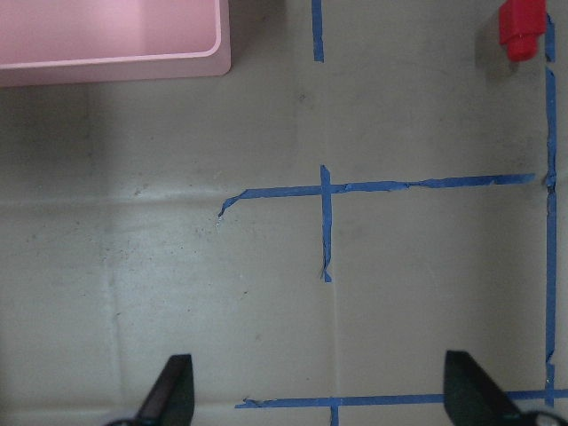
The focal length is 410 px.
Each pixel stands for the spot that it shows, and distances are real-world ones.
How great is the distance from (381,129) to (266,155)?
0.13 m

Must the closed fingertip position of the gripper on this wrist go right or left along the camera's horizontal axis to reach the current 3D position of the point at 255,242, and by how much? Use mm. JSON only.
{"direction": "left", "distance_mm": 46}

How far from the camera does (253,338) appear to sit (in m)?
0.47

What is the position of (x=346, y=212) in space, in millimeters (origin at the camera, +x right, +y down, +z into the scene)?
(66, -1, 450)

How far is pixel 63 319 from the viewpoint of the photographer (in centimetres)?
47.4

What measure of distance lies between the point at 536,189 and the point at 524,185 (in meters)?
0.01

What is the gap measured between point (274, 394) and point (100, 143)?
0.34m

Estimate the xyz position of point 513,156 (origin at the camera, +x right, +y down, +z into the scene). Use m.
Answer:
(0.242, -0.060, 0.437)

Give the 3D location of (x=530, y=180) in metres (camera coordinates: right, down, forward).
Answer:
(0.260, -0.035, 0.439)

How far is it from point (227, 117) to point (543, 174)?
343mm

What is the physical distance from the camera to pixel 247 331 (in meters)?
0.47

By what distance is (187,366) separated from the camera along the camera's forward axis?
0.457 feet

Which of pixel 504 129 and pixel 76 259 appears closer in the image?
pixel 504 129

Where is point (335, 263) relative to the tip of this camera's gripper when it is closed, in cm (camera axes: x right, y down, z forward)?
(4.3, -0.2, 29.6)

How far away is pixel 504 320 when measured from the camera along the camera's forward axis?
455 millimetres

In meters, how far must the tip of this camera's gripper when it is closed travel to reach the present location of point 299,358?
0.33

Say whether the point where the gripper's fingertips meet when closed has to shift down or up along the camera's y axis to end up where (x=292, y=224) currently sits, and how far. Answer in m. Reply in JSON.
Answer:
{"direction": "up", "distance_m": 0.046}

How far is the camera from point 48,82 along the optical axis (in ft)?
1.44

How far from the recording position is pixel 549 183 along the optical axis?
17.23 inches

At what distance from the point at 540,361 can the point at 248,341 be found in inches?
12.84

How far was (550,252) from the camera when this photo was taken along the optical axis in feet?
1.46

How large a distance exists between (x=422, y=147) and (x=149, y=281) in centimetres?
33.5

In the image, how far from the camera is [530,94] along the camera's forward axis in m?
0.43
